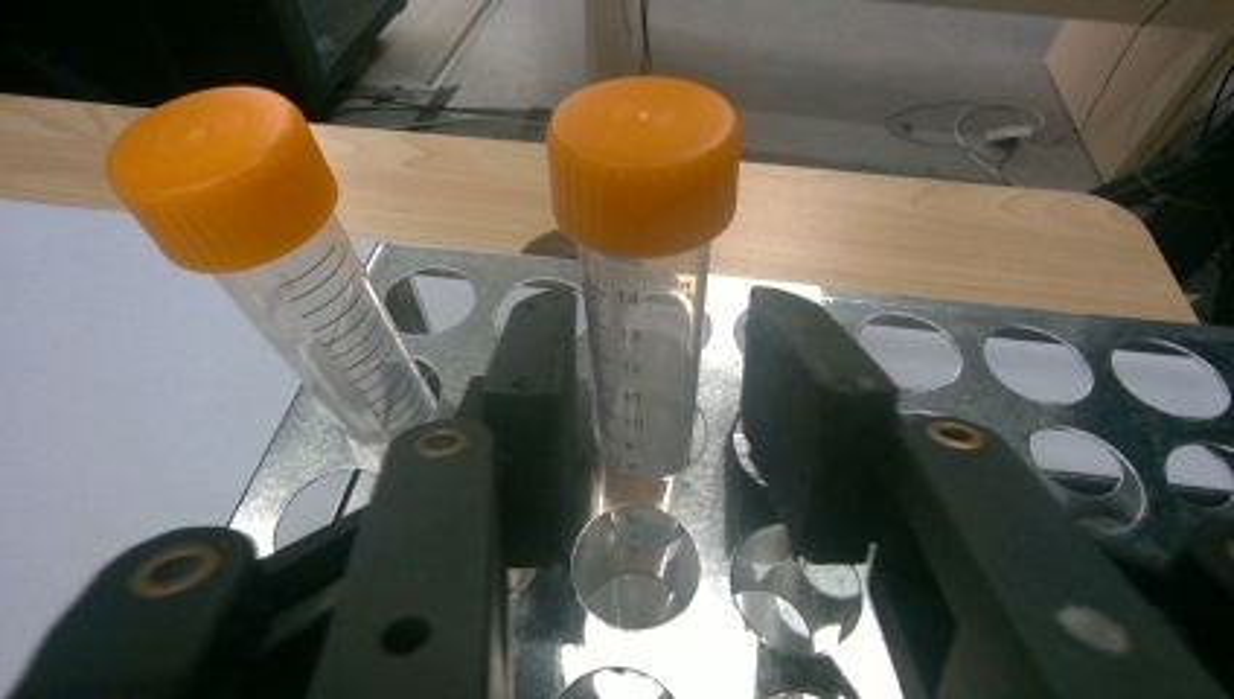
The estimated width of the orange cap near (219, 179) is 1.9 cm.
